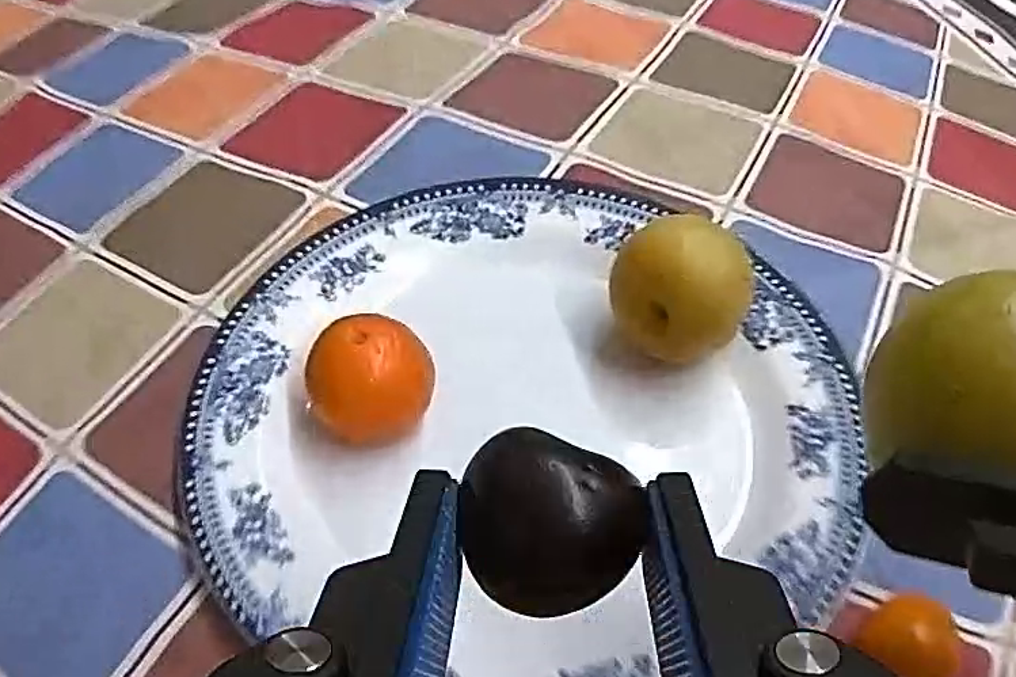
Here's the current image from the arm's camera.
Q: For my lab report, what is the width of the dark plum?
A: 2.7cm
